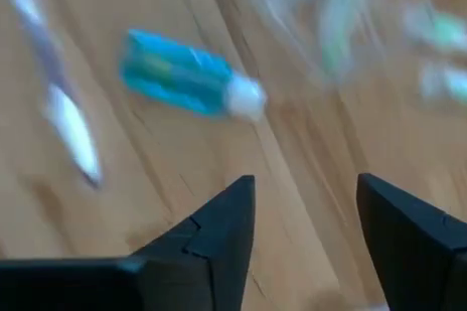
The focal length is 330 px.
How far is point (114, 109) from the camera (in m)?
0.215
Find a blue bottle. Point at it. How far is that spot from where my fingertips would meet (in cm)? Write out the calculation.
Where the fingertips would meet: pixel (311, 184), depth: about 10.9 cm
Blue bottle: pixel (180, 74), depth: about 19.8 cm
Forward = object depth - fingertip depth = 19.8 - 10.9 = 8.9 cm
Right of the fingertips: about -7.1 cm
Down from the fingertips: about -5.1 cm
Distance = sqrt(forward^2 + right^2 + down^2) = sqrt(8.9^2 + (-7.1)^2 + (-5.1)^2) = 12.5 cm
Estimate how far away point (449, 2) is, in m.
0.203
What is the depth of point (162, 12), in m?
0.208
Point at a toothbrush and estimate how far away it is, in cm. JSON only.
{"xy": [453, 84], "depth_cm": 20.7}
